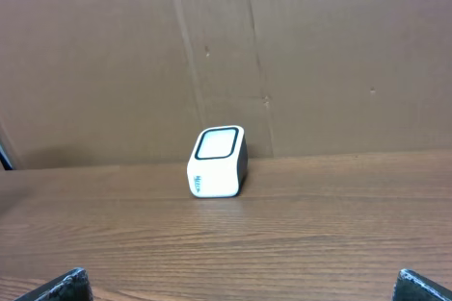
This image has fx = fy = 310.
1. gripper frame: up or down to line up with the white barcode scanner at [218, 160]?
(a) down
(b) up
(a) down
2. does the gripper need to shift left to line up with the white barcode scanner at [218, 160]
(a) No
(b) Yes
(b) Yes
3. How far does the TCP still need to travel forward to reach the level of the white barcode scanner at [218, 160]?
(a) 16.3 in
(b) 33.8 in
(a) 16.3 in
